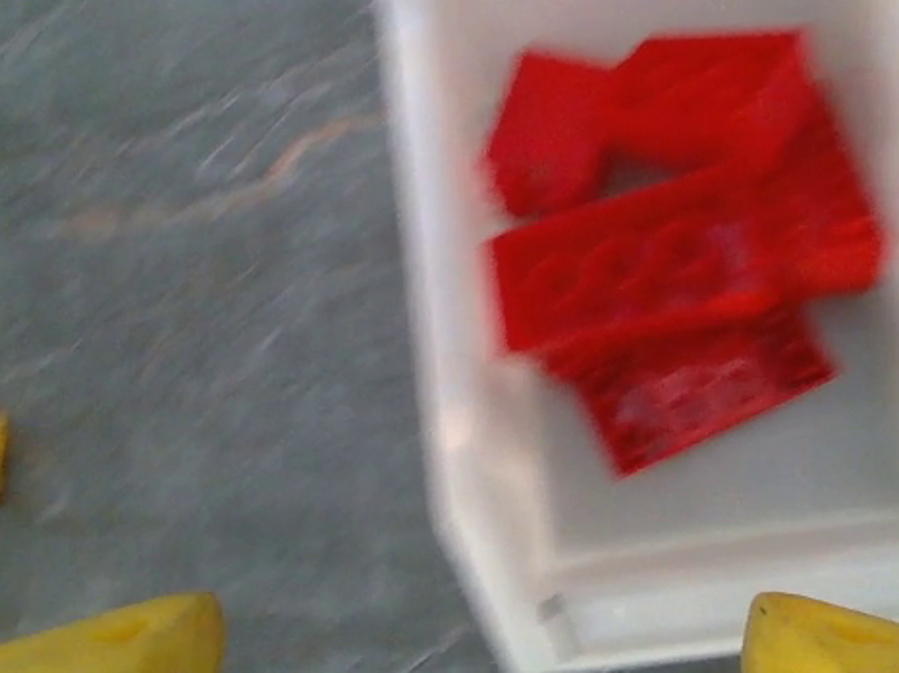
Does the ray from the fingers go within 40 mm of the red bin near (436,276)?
yes
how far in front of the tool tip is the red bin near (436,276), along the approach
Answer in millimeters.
80
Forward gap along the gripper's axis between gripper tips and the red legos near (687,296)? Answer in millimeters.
91
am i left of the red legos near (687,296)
yes
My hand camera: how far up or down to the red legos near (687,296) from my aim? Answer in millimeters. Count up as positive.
8
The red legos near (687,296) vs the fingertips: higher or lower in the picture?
higher
